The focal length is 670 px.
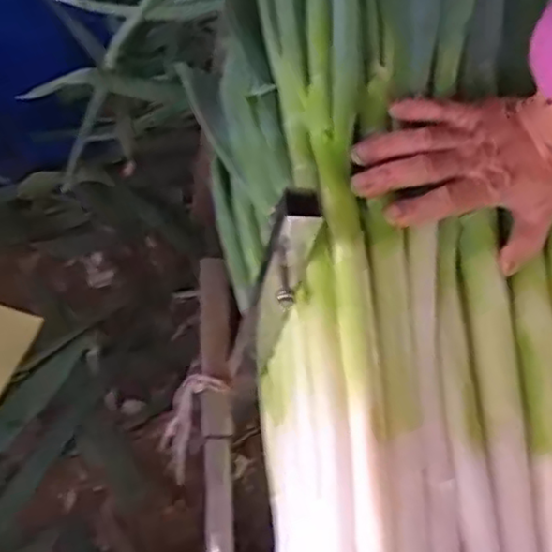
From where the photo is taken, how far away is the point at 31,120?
93.3cm

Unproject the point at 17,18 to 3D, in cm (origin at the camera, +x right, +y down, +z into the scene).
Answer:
(-41.0, -40.6, 105.8)

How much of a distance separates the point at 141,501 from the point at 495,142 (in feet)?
1.66

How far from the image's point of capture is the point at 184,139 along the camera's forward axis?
3.481 feet

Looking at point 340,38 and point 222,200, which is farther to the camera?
point 222,200

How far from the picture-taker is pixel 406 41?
519 mm

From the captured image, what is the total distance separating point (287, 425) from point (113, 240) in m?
0.47

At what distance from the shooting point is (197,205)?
972 millimetres

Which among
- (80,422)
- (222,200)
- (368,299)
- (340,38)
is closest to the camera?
(368,299)

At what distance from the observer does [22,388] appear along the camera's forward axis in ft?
2.45

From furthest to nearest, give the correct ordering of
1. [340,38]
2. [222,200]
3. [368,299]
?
[222,200], [340,38], [368,299]

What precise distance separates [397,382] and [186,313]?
1.545ft

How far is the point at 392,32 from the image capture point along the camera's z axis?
519 millimetres

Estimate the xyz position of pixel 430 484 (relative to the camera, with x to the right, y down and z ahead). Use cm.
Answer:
(9.6, 13.1, 42.2)

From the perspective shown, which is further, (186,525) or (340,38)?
(186,525)

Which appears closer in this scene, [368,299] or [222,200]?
[368,299]

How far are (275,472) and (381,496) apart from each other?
0.522ft

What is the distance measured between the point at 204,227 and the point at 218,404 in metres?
0.42

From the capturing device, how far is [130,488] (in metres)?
0.72

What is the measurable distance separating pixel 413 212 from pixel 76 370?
1.604 feet

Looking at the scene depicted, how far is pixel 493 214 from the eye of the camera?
0.49m

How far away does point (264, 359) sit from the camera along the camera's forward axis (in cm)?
56.7

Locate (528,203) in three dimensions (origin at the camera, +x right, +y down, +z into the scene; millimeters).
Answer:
(169, -47, 481)
